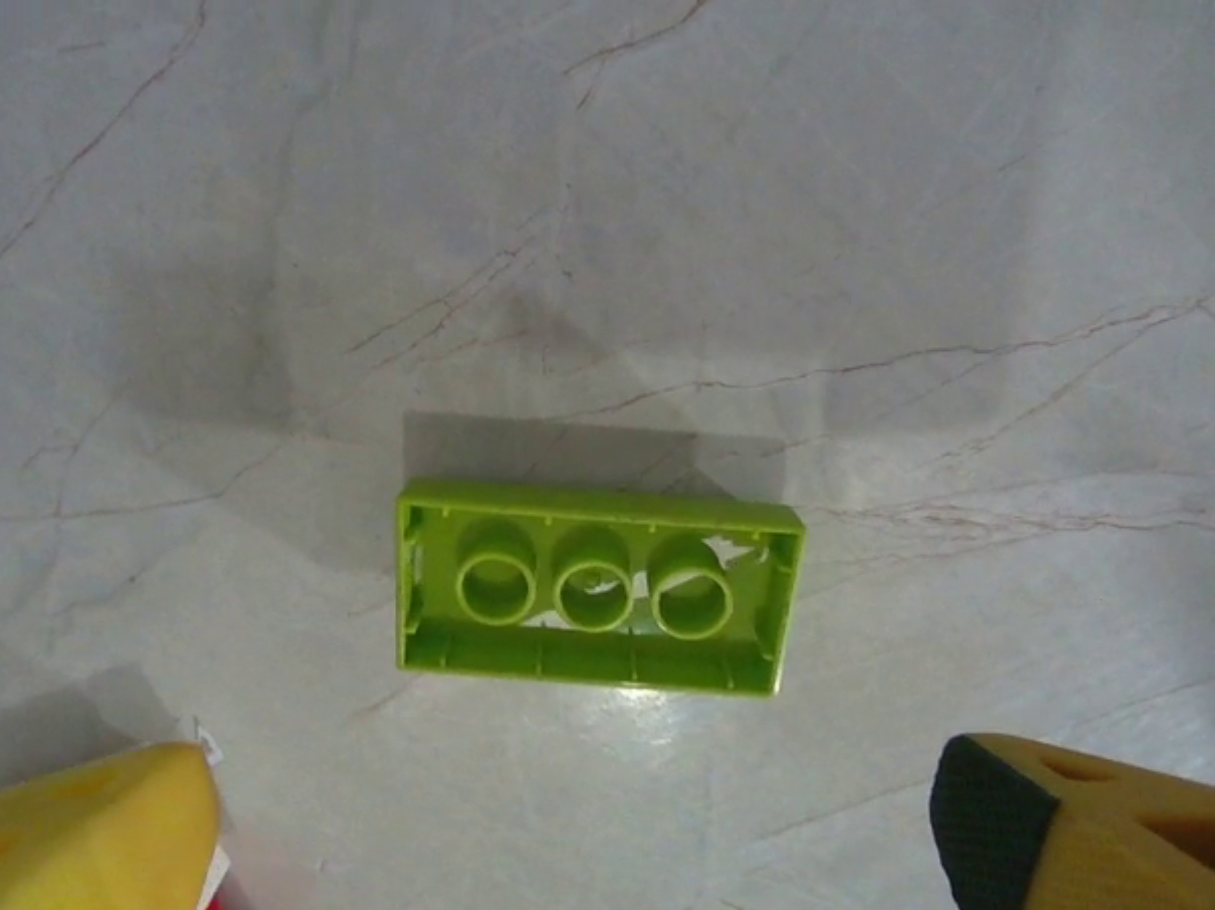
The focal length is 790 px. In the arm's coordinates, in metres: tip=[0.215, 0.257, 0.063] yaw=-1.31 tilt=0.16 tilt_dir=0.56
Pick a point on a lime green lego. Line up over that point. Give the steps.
Lime green lego: at (601, 587)
Where the gripper would land: (585, 623)
Error right in the picture ~ 0.002 m
Error up in the picture ~ 0.005 m
Picture right, in the arm's axes = (cos(yaw), sin(yaw)) = (cos(-1.31), sin(-1.31)) = (0.258, -0.966)
Picture up, in the arm's axes = (-sin(yaw), cos(yaw)) = (0.966, 0.258)
Move = error right * picture right + error up * picture up = 0.002 * (0.258, -0.966) + 0.005 * (0.966, 0.258) = (0.005, -0.001) m
Target = tip + move = (0.215, 0.257) + (0.005, -0.001) = (0.220, 0.256) m
Distance to move = sqrt(0.005**2 + (-0.001)**2) = 0.005 m
Lined up before the move (within 0.02 m)? 0.005 < 0.02, so yes
